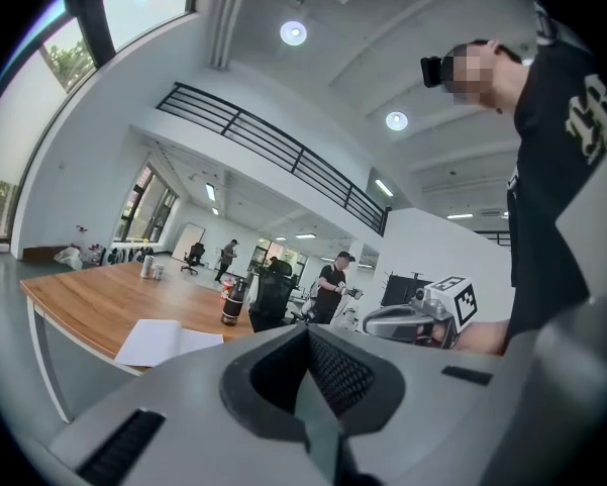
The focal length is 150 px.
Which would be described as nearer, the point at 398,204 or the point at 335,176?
the point at 335,176

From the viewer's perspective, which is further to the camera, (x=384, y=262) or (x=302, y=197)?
(x=384, y=262)

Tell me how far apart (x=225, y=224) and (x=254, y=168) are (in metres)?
4.362

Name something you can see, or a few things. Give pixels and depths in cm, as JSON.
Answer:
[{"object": "railed balcony", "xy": [272, 151], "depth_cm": 272.0}]

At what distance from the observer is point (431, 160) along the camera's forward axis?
144.40 inches

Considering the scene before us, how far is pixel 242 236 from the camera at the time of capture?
6118 mm

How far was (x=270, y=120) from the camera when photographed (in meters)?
2.701

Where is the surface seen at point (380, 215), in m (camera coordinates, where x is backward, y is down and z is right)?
(-4.278, -0.833, 2.297)

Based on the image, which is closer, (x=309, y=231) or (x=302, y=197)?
(x=302, y=197)

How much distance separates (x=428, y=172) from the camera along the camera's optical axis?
4.187 m

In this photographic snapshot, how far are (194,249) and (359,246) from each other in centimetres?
497.7

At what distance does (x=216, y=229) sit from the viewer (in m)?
5.804

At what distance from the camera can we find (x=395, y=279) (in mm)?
2931

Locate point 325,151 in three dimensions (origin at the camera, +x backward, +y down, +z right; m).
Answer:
(-3.388, -2.235, 0.532)

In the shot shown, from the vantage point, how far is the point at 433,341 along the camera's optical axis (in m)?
0.166

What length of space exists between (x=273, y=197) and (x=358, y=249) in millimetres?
2364

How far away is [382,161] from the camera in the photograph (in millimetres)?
4017

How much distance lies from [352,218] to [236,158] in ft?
8.800
